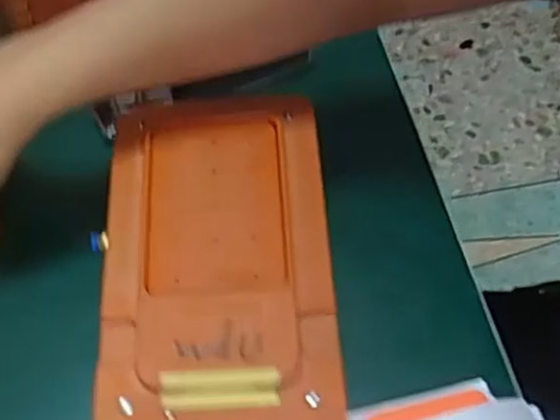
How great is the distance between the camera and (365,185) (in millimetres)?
432

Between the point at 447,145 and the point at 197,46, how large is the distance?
120.4 centimetres

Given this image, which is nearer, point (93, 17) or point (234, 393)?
point (234, 393)

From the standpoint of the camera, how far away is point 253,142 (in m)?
0.388

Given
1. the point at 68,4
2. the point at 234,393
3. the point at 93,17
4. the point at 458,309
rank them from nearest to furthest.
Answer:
the point at 234,393 → the point at 93,17 → the point at 458,309 → the point at 68,4

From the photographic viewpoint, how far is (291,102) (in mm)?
408

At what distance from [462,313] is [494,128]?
3.907 feet

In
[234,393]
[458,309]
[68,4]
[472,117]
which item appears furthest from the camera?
[472,117]

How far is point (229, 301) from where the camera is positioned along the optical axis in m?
0.326

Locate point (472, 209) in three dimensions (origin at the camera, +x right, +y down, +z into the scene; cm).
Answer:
(37.1, 0.3, 138.1)

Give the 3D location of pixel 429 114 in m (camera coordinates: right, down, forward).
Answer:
(0.316, -0.200, 1.541)

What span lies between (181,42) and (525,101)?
53.21 inches

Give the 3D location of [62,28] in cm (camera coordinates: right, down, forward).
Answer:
(-10.8, -9.0, 34.4)

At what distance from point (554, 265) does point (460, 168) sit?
0.265 meters

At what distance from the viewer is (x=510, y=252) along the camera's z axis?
133.1 centimetres

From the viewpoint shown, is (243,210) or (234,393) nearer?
(234,393)

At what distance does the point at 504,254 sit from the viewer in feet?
4.367

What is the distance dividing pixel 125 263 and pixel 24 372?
0.797 feet

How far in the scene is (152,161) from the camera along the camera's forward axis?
0.377 m

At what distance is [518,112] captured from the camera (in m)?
1.547

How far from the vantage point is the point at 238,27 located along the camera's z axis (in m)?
0.348

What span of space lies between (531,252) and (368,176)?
3.252 feet
